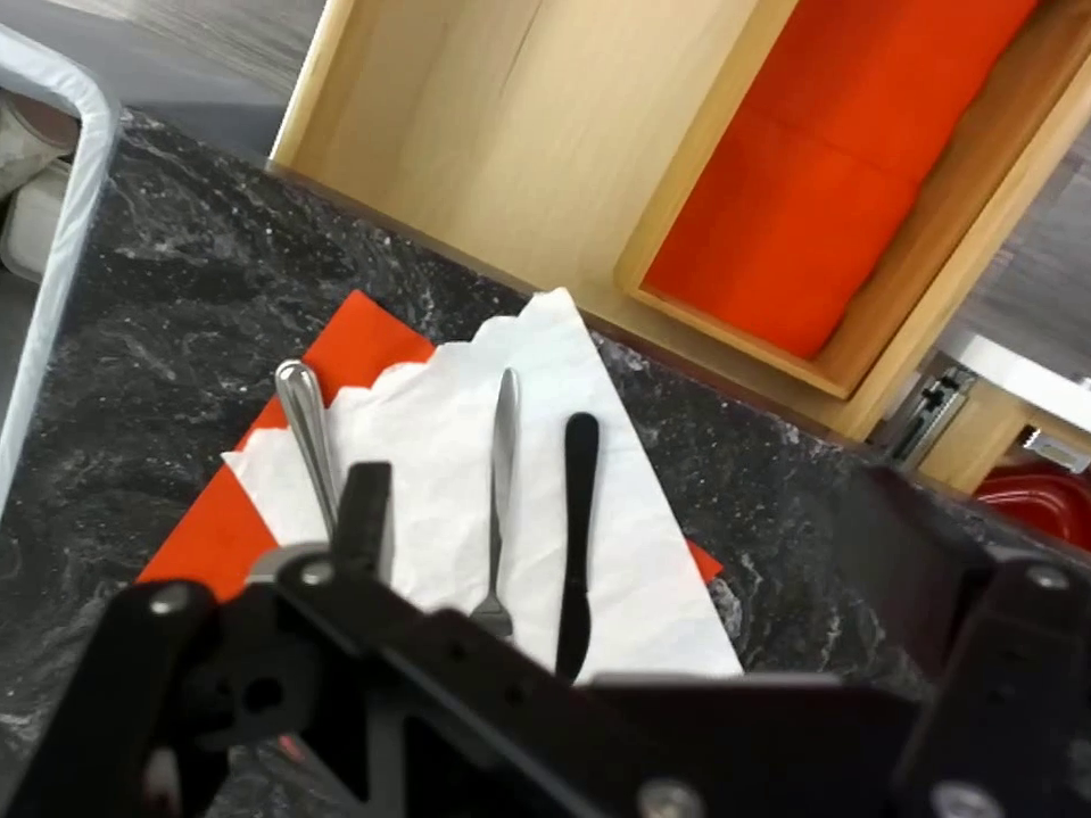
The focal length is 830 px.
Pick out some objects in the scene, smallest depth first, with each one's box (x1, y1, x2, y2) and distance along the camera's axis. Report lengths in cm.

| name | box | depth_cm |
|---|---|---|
| silver spoon | [274, 360, 339, 539] | 41.6 |
| black knife | [555, 413, 600, 681] | 41.7 |
| white paper napkin | [224, 290, 741, 680] | 45.5 |
| red napkin | [138, 291, 722, 600] | 45.5 |
| silver fork | [470, 369, 519, 639] | 45.9 |

